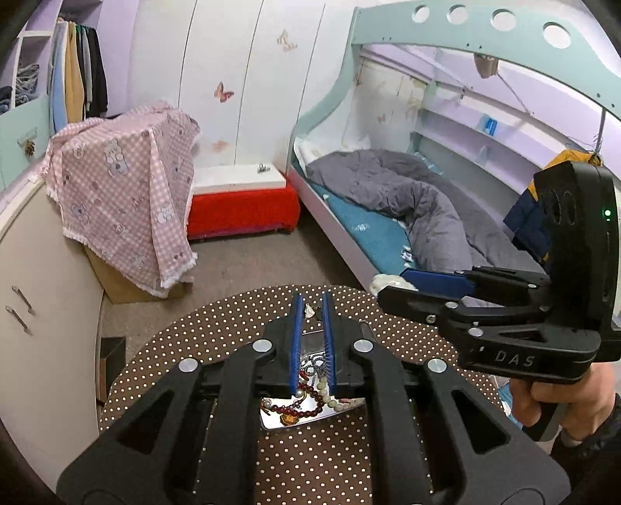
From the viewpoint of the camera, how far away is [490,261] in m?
0.89

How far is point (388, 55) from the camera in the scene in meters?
1.30

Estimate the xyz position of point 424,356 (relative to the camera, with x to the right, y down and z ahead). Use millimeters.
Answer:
(168, 174, 302)

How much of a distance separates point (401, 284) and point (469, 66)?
6.950 feet

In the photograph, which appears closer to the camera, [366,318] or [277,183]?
[366,318]

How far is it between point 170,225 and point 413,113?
201.2 cm

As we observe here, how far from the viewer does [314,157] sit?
1.45 meters

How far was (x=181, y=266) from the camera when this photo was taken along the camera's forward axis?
2.658 ft

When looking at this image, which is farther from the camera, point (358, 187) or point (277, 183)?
point (277, 183)

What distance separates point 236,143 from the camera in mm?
1416

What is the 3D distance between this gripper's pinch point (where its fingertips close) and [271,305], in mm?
222

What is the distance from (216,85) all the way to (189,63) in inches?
9.08

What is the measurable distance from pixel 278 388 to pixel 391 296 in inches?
3.82

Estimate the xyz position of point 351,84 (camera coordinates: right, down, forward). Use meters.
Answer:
(0.282, -1.105, 1.421)

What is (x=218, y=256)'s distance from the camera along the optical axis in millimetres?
1334

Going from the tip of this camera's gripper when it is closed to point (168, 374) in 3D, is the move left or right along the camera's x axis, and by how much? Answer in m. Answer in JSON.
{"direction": "left", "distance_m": 0.046}

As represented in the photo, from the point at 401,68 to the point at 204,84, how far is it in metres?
1.43

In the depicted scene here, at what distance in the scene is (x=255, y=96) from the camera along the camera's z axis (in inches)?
49.74

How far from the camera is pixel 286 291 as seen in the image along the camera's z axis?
0.36 metres

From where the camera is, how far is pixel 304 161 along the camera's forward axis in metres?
1.44

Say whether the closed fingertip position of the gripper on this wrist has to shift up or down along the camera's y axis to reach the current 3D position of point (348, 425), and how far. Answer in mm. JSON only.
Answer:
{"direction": "down", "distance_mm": 178}

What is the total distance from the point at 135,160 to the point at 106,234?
12.90 inches

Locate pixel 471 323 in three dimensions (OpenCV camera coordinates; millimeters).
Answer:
(79, 41, 95)

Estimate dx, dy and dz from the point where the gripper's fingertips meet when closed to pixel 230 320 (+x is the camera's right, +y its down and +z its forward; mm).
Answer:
(-111, 74, 171)

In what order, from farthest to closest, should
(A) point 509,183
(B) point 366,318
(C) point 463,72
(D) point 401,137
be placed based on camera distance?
(D) point 401,137, (C) point 463,72, (A) point 509,183, (B) point 366,318

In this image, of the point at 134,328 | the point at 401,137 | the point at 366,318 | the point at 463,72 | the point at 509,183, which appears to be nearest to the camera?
the point at 366,318

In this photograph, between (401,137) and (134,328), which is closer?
(134,328)
